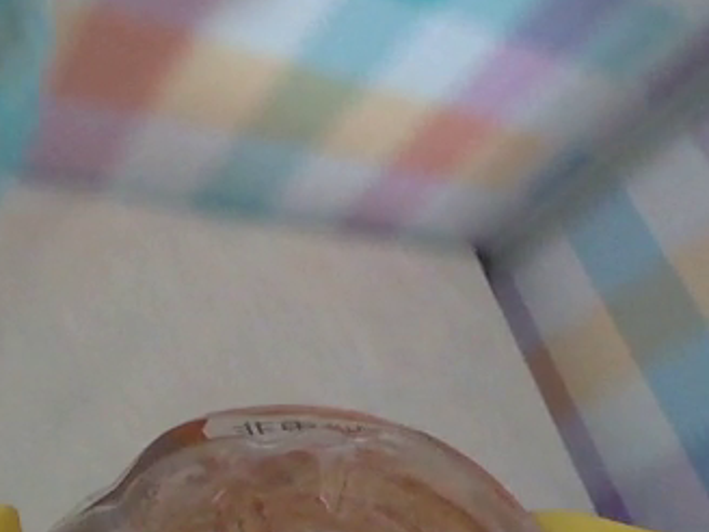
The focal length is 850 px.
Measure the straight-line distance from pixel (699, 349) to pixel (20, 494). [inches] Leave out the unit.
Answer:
26
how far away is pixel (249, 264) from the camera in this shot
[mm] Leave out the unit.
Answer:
766
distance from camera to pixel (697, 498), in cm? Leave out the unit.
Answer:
87
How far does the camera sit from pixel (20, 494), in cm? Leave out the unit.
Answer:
52
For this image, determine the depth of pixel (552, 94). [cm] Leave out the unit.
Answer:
84
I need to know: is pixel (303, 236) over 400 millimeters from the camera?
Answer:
Yes.
